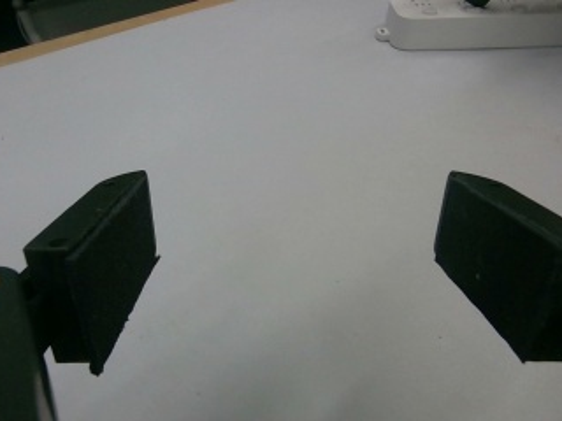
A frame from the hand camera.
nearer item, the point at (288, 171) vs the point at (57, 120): the point at (288, 171)
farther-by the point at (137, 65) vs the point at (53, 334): 31.4 cm
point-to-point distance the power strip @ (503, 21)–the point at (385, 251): 29.9 cm
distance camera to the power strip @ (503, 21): 36.6 cm
